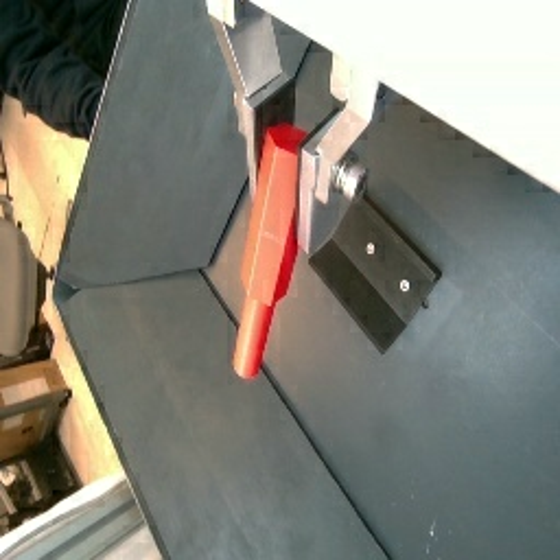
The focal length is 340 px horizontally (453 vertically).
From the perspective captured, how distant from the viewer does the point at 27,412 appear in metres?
2.083

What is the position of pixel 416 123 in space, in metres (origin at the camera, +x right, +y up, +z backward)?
(0.159, 0.130, -0.378)

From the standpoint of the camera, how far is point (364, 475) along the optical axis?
0.422 meters

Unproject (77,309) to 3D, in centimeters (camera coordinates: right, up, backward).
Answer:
(-29.6, -3.4, -51.2)

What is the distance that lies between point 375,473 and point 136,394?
1.072 ft

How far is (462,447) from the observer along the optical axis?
0.361 m

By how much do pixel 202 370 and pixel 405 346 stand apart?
0.277 meters

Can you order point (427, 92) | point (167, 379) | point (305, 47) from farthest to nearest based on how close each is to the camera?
point (167, 379), point (305, 47), point (427, 92)

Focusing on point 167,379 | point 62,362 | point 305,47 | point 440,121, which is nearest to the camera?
point 440,121

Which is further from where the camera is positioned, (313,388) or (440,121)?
(313,388)

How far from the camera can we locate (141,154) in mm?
403

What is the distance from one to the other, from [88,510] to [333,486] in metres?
0.314

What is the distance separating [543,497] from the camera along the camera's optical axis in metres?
0.325

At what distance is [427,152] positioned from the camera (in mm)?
373

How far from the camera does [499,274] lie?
13.37 inches

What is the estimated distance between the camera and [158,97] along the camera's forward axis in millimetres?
373

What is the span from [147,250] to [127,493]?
257mm

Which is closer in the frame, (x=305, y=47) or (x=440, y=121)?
(x=440, y=121)

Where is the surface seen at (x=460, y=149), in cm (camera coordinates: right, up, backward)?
(19.6, 10.2, -35.5)

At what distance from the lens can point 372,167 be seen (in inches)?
16.00

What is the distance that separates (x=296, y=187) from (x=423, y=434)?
339 mm

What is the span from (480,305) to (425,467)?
149 mm

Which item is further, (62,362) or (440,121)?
(62,362)
